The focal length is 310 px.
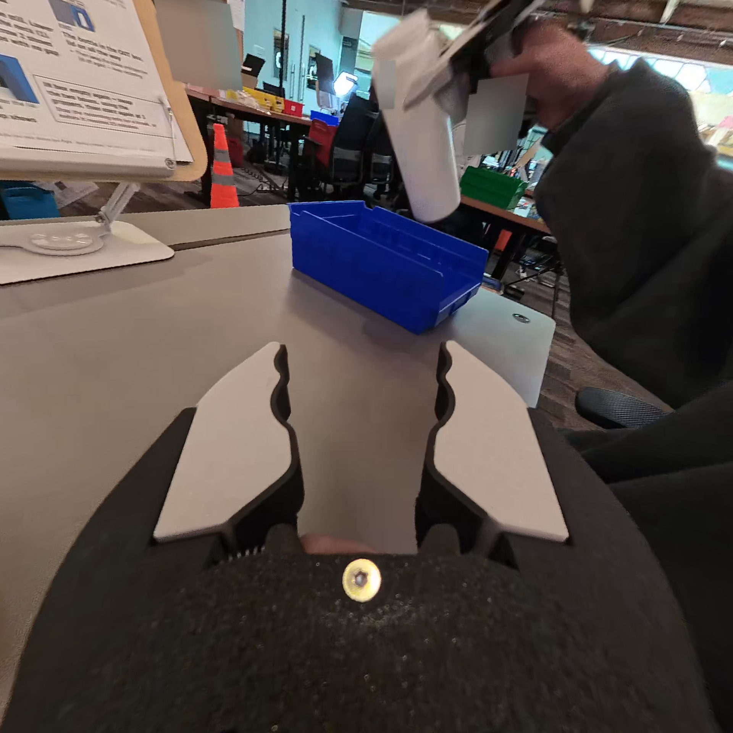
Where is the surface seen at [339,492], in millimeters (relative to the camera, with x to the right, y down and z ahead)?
(-21, 99, 241)

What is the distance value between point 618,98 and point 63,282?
2.005ft

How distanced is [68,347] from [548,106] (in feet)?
1.731

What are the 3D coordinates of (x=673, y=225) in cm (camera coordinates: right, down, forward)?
(28.1, -13.0, 28.2)

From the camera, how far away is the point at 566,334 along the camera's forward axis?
2356 mm

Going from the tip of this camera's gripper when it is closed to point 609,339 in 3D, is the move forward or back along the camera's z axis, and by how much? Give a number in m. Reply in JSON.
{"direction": "forward", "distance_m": 0.185}

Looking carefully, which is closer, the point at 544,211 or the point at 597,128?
the point at 597,128

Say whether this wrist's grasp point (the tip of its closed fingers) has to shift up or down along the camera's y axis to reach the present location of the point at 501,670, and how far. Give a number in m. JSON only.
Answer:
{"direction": "down", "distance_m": 0.050}

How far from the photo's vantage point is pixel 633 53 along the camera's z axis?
4.595 m

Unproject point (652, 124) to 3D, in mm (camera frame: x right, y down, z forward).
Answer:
(247, -209, 266)

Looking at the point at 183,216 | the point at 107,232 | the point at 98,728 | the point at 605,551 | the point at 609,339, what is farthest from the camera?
the point at 183,216

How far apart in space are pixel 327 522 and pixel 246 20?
6.772 m

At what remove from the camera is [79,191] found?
1765 mm

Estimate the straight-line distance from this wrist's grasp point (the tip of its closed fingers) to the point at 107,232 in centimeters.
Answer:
55.9

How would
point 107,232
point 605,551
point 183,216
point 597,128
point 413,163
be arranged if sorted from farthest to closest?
point 183,216, point 107,232, point 413,163, point 597,128, point 605,551

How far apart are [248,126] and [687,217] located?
20.296ft

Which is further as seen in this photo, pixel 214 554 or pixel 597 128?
pixel 597 128

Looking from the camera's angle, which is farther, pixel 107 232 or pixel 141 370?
pixel 107 232

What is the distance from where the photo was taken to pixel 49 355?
28.0 cm

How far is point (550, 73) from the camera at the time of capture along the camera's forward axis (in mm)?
292

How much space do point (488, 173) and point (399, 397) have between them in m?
1.630

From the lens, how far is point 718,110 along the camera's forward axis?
14.325 ft

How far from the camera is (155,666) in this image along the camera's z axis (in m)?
0.041

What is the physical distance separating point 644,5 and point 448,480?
25.147 ft

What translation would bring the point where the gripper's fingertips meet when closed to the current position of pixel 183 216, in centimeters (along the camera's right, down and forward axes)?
(-36.7, -29.2, 47.5)

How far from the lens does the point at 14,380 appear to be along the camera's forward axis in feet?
0.831

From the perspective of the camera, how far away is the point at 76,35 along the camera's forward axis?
32.9 centimetres
